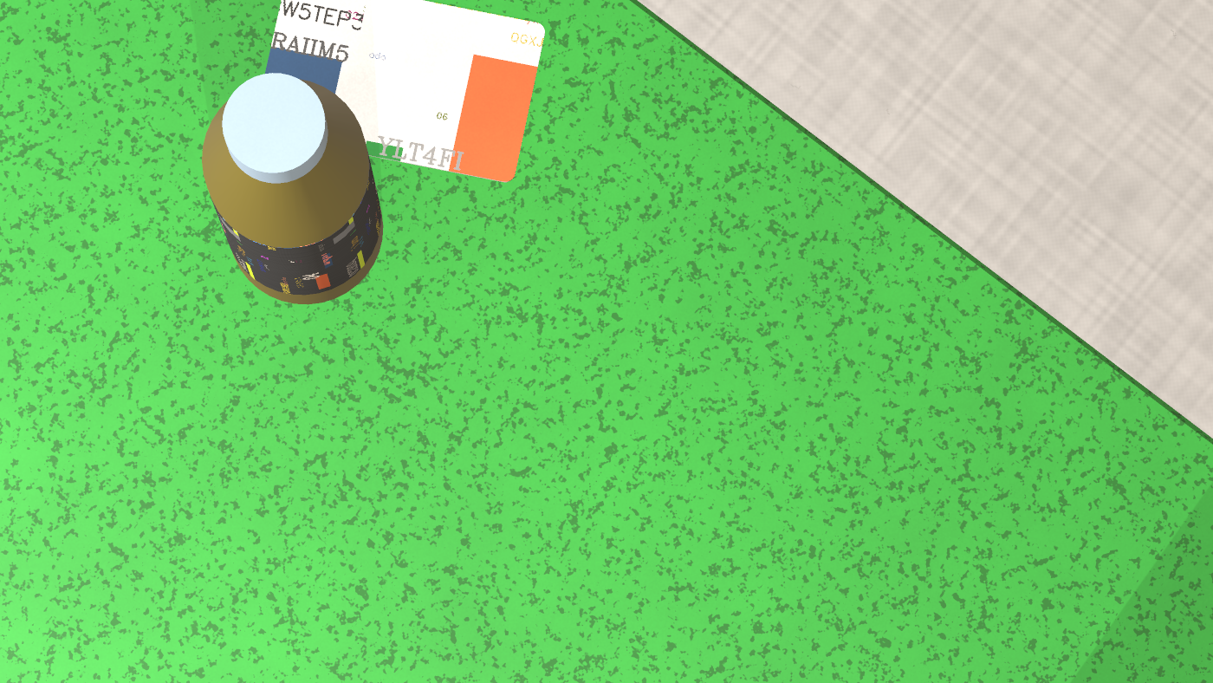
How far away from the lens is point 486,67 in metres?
1.46

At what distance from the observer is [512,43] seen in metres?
1.46

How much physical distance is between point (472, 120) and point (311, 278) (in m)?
0.09

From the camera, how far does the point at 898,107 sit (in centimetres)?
214.3

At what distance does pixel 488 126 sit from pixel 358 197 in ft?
0.35

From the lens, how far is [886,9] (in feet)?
7.06

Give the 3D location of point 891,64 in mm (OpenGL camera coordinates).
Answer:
(136, 131, -2147)

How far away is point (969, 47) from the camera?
214.9 cm

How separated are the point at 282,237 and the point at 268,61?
12.6cm

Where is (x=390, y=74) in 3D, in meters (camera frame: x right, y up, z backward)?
(-0.070, 0.086, -1.461)

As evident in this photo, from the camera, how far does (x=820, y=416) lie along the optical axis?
1439 mm

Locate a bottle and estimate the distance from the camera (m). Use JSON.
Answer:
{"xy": [294, 189], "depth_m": 1.333}

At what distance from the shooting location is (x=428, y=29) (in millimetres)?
1464

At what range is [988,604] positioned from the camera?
1.43 metres
